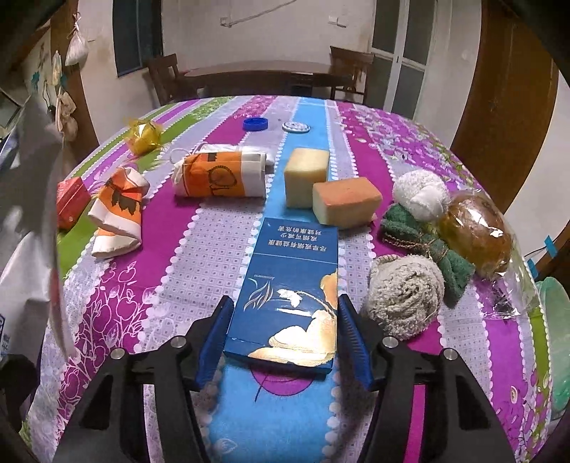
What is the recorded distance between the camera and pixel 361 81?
1.589 m

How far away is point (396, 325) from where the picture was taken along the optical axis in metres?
0.097

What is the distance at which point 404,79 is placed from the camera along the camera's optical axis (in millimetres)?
1531

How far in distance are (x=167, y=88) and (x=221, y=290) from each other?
2.070 m

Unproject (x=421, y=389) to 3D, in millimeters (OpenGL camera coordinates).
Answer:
(82, -88, -90)

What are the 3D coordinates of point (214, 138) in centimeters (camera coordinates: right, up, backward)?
(-10.3, 15.4, -28.5)

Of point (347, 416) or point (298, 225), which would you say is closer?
point (347, 416)

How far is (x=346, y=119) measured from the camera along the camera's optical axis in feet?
1.196

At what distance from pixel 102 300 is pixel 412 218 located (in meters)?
0.248

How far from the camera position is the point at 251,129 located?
0.980ft

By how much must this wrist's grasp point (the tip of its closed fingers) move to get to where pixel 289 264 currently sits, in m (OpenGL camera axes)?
(0.002, 0.024, -0.006)

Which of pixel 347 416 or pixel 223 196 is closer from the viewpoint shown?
pixel 347 416

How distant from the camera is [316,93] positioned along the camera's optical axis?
1749 millimetres

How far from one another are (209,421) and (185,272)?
0.099 m

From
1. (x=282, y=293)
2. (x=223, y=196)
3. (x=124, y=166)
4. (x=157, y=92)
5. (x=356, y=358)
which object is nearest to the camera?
(x=356, y=358)

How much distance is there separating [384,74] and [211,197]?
94.81 inches

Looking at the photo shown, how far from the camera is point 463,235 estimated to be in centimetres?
14.2

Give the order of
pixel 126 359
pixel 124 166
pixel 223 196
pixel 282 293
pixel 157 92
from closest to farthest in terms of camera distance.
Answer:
pixel 126 359 < pixel 282 293 < pixel 223 196 < pixel 124 166 < pixel 157 92

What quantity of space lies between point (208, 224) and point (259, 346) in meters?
0.110

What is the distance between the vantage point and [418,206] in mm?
142

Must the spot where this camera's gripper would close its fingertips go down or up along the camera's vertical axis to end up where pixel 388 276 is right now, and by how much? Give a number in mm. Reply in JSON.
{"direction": "up", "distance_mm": 19}

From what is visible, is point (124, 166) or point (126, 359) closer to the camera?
point (126, 359)

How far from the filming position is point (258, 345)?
10.0cm

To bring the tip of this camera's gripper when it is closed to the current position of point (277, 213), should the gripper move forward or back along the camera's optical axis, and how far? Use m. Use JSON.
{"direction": "forward", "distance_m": 0.051}

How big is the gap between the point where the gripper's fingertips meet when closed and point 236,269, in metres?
0.041

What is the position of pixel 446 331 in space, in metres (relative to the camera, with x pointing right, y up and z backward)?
(0.113, -0.062, -0.113)

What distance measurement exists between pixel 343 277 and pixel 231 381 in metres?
0.096
